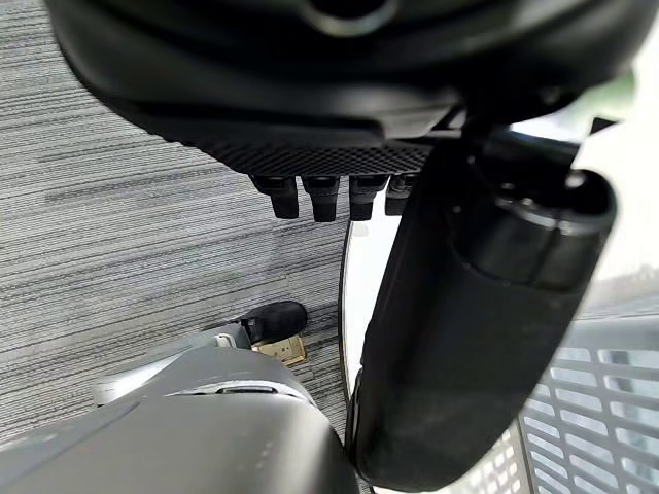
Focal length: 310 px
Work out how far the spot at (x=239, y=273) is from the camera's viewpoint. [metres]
0.606 m
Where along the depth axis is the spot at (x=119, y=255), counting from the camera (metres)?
0.567 m
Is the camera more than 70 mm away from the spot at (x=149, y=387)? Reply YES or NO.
YES
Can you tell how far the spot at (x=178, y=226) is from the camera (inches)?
23.4 in
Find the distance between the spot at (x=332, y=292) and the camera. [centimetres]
63.8 cm
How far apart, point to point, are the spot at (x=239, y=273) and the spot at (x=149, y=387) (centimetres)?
50.4 cm
